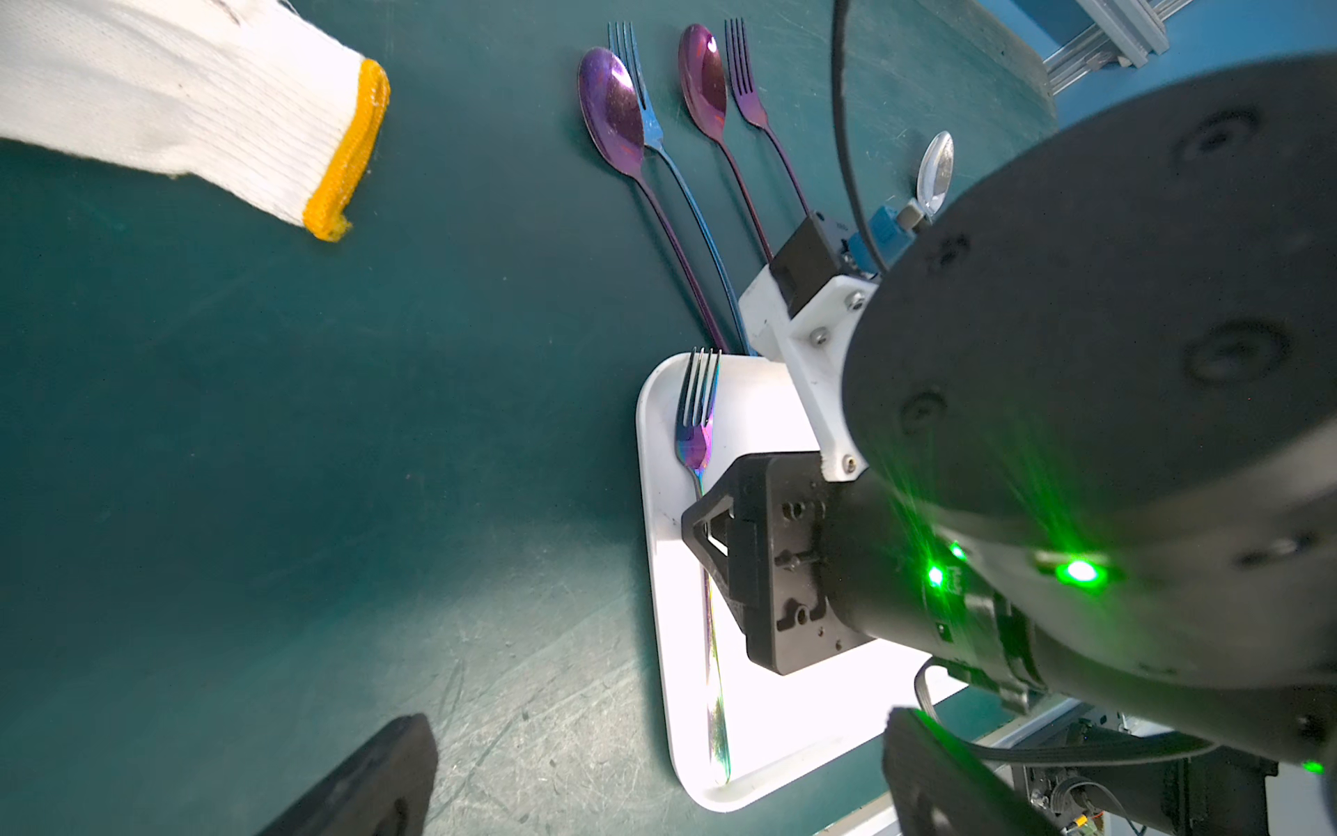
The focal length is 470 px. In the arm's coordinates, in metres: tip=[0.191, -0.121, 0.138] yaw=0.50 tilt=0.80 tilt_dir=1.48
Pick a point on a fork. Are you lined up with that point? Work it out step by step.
Fork: at (635, 71)
Spot straight below the gripper: (516, 606)
Offset right in the picture ≈ 0.051 m
Offset up in the picture ≈ 0.273 m
Picture right, in the arm's axes = (cos(yaw), sin(yaw)) = (cos(0.50), sin(0.50)) = (0.878, 0.479)
Picture up, in the arm's axes = (-sin(yaw), cos(yaw)) = (-0.479, 0.878)
Move = offset right * picture right + offset up * picture up = 0.051 * (0.878, 0.479) + 0.273 * (-0.479, 0.878) = (-0.086, 0.264) m
Goal = tip + move = (0.191, -0.121) + (-0.086, 0.264) = (0.105, 0.143) m
Distance to move = sqrt((-0.086)^2 + 0.264^2) = 0.278 m
Lined up (within 0.02 m)? 0.278 >= 0.02, so no
